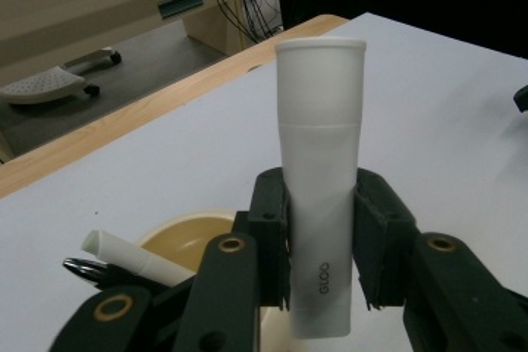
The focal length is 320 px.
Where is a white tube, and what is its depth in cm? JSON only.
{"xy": [118, 253], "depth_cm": 14.8}
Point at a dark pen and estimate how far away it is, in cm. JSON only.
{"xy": [104, 275], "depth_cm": 14.5}
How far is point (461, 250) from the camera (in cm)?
6.8
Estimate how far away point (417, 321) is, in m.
0.07
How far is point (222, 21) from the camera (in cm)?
173.4
